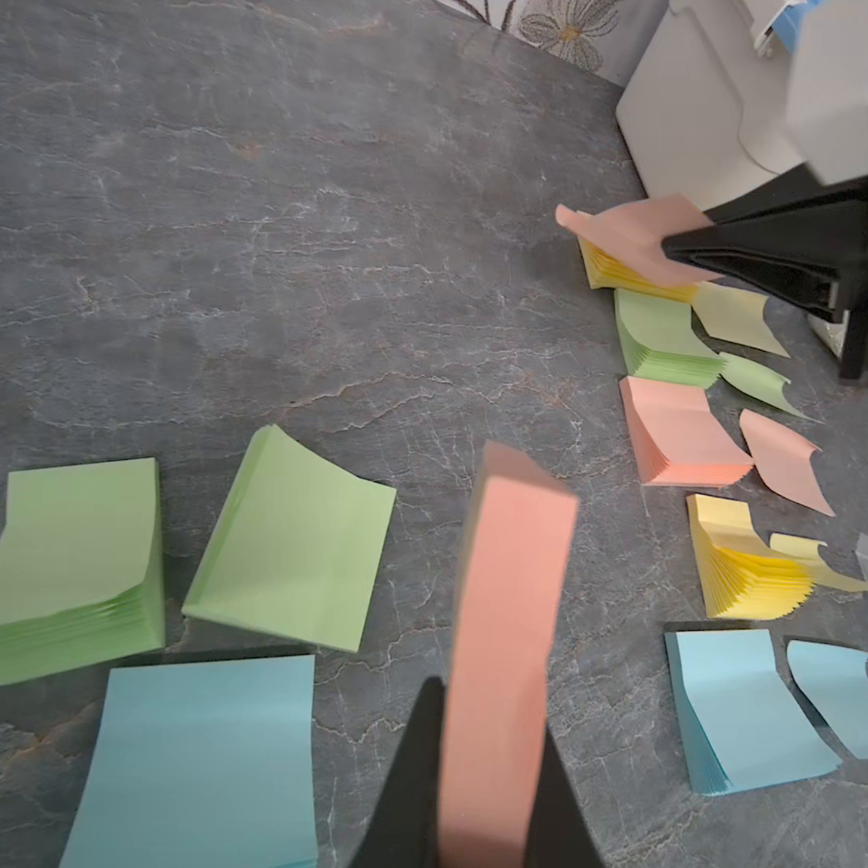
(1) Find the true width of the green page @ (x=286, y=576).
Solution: 7.5 centimeters
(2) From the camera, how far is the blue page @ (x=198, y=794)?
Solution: 18.8 centimeters
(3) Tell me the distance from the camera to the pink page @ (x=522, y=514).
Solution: 6.0 centimeters
